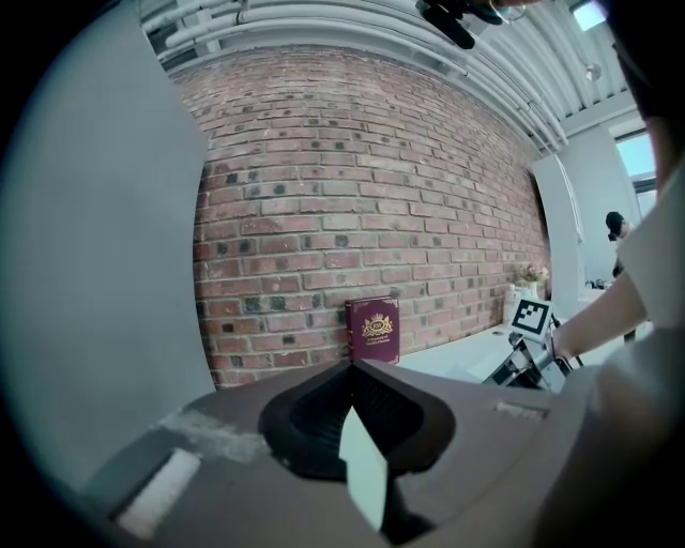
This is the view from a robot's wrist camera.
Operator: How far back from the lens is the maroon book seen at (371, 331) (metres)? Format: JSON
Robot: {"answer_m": 0.447}
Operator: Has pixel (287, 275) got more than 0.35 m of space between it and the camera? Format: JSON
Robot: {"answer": true}
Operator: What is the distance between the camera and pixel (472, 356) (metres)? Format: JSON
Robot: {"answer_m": 0.424}
